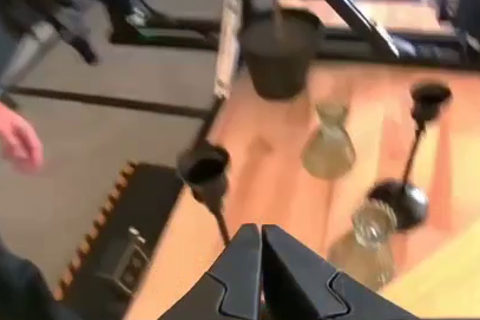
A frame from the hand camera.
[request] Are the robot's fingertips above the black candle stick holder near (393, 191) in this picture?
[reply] no
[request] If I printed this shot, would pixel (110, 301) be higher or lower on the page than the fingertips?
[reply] lower
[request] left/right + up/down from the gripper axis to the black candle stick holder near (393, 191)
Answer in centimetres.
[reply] right 17.5 cm, then down 10.8 cm
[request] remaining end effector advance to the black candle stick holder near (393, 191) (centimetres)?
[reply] about 31.3 cm
